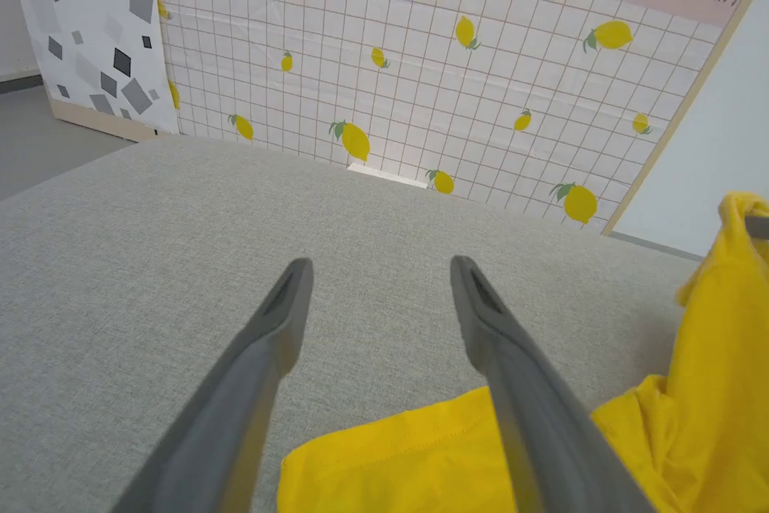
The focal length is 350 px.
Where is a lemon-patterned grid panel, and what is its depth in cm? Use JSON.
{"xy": [448, 92], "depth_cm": 78.3}
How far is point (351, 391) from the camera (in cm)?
18.3
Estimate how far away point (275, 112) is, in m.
0.925
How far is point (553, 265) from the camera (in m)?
0.309
